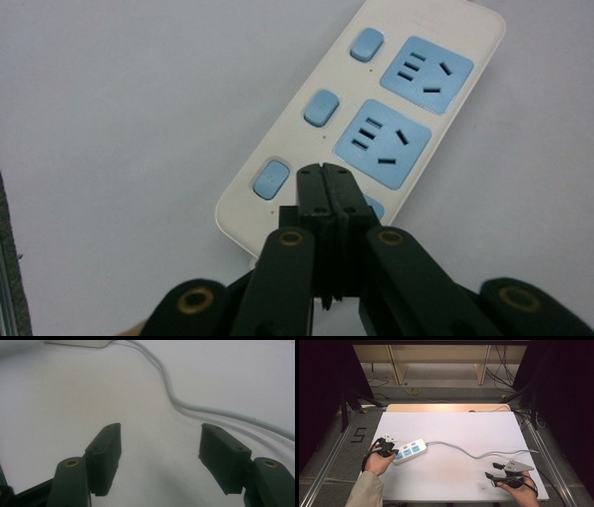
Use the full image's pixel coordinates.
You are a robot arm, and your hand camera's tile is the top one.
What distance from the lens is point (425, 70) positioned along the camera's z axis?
5.80 inches

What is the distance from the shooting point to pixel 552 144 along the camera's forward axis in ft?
0.52

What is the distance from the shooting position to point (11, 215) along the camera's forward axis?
0.18 m

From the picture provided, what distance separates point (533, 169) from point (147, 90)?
23.2cm

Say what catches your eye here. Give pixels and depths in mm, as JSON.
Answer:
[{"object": "power strip", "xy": [364, 110], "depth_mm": 145}]

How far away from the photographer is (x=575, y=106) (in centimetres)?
16.4

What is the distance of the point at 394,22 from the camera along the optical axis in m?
0.16

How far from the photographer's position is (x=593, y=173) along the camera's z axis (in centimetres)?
15.3

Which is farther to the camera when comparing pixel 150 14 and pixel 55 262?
pixel 150 14

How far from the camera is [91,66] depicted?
0.696ft

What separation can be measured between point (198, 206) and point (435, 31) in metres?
0.16

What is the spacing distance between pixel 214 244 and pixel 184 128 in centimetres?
7.5

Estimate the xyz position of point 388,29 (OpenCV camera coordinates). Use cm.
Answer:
(4.7, -7.2, 15.7)

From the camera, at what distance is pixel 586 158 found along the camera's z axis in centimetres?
15.5

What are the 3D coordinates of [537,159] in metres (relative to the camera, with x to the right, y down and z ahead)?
(0.126, -0.004, 0.158)

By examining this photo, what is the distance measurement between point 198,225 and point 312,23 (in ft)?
0.48

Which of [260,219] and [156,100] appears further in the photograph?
[156,100]

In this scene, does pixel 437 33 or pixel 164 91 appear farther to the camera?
pixel 164 91
